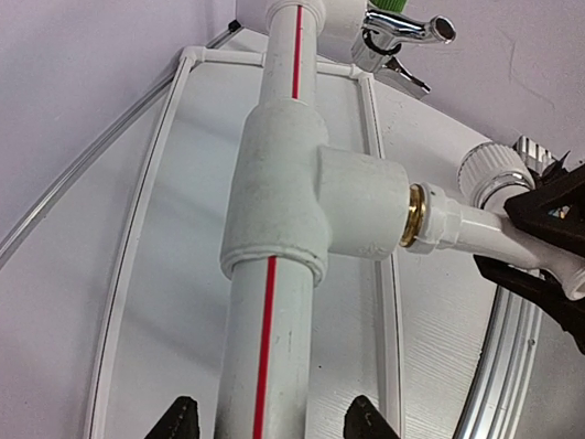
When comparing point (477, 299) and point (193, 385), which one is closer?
point (193, 385)

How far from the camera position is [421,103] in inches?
30.41

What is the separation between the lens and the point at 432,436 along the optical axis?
433 millimetres

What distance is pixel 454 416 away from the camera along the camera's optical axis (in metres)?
0.449

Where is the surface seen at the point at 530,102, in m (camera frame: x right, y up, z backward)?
(0.514, 0.251, -0.673)

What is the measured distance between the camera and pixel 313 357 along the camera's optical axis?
473 mm

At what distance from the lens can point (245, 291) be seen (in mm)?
105

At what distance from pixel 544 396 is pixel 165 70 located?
3.057 feet

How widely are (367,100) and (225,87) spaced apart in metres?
0.287

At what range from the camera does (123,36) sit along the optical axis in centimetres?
55.4

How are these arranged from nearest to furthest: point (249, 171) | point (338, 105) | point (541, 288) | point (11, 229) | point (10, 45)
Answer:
point (249, 171), point (541, 288), point (10, 45), point (11, 229), point (338, 105)

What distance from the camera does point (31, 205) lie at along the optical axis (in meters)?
0.524

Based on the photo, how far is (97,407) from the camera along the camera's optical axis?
38.2 cm

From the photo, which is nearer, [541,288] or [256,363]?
[256,363]

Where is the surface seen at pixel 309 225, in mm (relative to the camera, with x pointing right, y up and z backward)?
(5, -2, -113)

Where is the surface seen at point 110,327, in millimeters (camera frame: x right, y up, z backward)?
(-237, -141, -439)

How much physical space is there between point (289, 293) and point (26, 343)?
1.656 feet

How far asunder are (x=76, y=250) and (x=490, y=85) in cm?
84.6

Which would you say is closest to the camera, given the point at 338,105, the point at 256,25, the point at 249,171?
the point at 249,171

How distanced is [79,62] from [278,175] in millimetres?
550

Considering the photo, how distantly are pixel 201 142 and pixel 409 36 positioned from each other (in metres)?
0.468

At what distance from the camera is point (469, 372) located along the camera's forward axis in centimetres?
48.5
